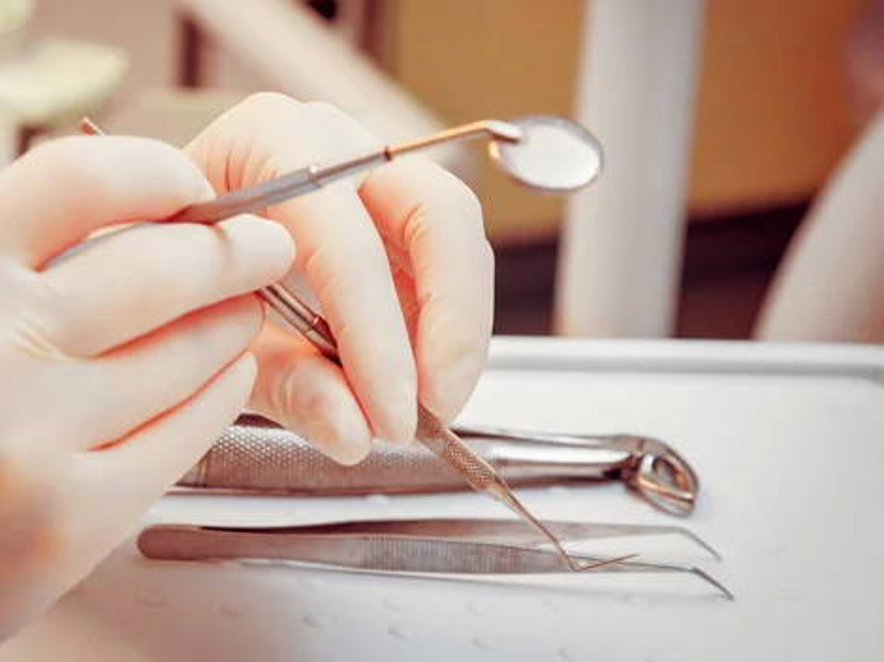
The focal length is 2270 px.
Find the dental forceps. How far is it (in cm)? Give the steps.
Position in the image: (392, 548)
Endpoints: (138, 542), (730, 593)
Size in the image = √((730 - 138)² + (593 - 542)²) = 594 px
Actual size ≈ 14.1 cm
Distance = focal length × actual size / size in the image = 2270 × 14.1 / 594 = 53.9 cm
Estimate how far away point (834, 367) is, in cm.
65.4
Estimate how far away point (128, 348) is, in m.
0.462
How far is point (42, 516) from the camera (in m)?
0.445
